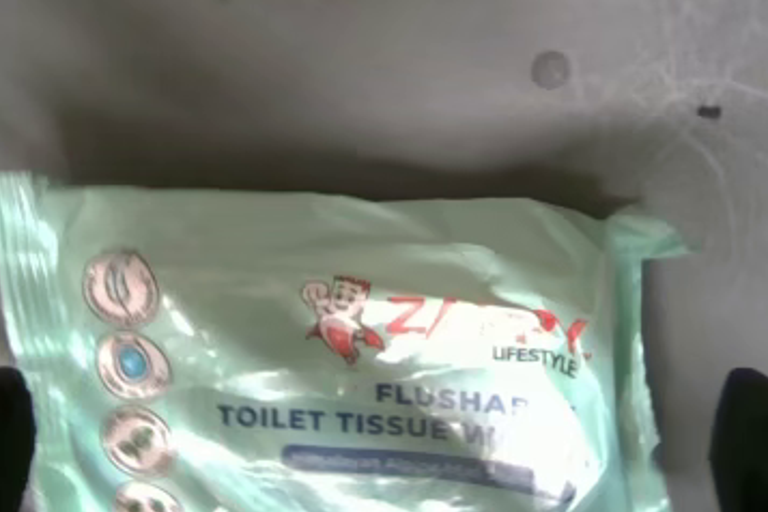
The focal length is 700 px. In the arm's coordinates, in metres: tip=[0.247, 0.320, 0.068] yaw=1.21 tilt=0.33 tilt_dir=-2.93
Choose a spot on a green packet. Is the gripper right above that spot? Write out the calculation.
Green packet: pixel (336, 371)
Spot straight below the gripper: (376, 345)
Gap right in the image ~ -0.007 m
Gap up in the image ~ -0.005 m
Image right, in the arm's axes = (cos(yaw), sin(yaw)) = (cos(1.21), sin(1.21)) = (0.353, 0.936)
Image up, in the arm's axes = (-sin(yaw), cos(yaw)) = (-0.936, 0.353)
Move = gap right * image right + gap up * image up = -0.007 * (0.353, 0.936) + (-0.005) * (-0.936, 0.353) = (0.002, -0.008) m
New position = tip + move = (0.247, 0.320) + (0.002, -0.008) = (0.249, 0.312) m
Length of the move = sqrt(0.002**2 + (-0.008)**2) = 0.008 m
Lined up (within 0.02 m)? 0.008 < 0.02, so yes
